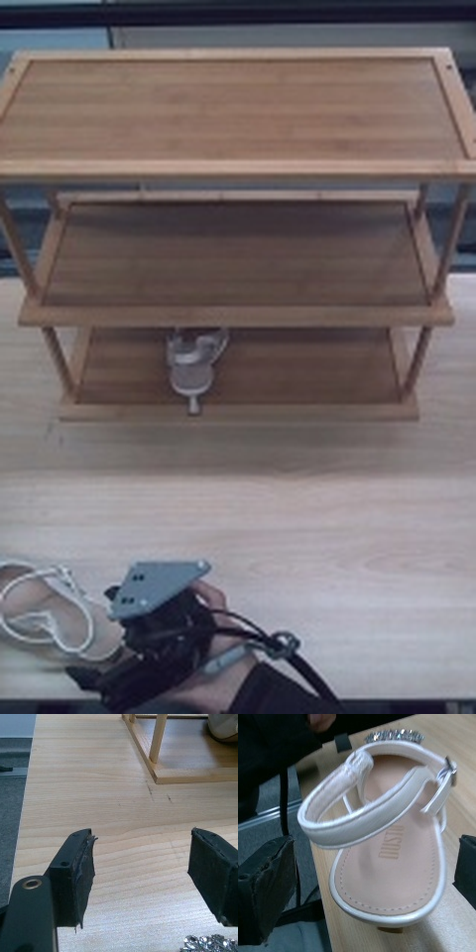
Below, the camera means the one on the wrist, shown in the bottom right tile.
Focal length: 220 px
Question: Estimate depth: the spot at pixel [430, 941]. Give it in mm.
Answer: 129 mm, roughly.

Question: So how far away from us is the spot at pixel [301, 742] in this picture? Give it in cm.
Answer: About 19.5 cm from the camera.

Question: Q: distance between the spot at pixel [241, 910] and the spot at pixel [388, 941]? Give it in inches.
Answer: Close to 3.9 in.

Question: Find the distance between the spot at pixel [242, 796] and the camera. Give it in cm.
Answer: I'd say 20.1 cm.

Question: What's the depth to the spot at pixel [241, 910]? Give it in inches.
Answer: The depth is 2.5 in.

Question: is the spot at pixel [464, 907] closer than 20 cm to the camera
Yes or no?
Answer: yes

